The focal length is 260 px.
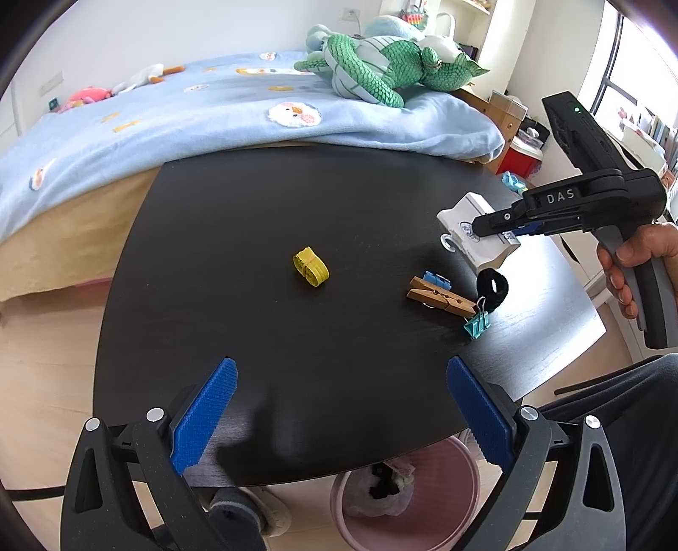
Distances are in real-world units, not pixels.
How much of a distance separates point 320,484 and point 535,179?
1.95m

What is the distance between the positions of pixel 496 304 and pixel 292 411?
0.19 meters

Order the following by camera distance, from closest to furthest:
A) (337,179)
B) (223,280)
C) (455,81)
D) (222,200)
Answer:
(223,280) < (222,200) < (337,179) < (455,81)

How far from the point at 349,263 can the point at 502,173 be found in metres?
1.45

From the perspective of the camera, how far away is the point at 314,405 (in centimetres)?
15.2

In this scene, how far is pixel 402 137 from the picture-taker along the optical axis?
37.5 cm

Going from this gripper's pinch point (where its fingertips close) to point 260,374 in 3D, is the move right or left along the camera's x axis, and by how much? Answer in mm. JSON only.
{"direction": "left", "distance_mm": 53}

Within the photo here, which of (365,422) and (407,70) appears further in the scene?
(407,70)

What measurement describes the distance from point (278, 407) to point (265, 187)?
232 millimetres

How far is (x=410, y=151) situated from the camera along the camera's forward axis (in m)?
0.40

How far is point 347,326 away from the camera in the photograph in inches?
7.40

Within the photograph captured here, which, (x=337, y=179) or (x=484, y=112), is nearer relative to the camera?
(x=337, y=179)

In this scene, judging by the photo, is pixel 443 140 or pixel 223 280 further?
pixel 443 140

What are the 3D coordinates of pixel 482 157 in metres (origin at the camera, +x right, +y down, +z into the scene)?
(0.276, -0.256, 0.414)

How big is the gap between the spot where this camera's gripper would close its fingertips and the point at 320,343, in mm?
50

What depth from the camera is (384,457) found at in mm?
137

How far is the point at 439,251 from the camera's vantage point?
0.25 metres

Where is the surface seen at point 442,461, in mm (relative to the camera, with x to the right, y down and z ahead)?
(163, 283, 333)

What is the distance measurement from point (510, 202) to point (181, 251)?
0.48 metres

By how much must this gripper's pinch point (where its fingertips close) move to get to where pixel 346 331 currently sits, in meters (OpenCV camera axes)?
(0.003, -0.003, 0.055)

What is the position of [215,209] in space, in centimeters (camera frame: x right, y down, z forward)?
(-13.3, -8.2, 24.1)

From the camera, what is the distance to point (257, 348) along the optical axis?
0.17 m

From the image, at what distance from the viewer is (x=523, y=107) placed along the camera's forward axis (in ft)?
1.12

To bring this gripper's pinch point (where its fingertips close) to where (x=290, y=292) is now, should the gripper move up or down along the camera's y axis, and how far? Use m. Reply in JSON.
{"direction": "up", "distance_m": 0.031}

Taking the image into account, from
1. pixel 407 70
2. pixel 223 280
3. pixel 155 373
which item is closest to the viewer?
pixel 155 373

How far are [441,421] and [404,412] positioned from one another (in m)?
0.03

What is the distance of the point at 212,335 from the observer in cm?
16.7
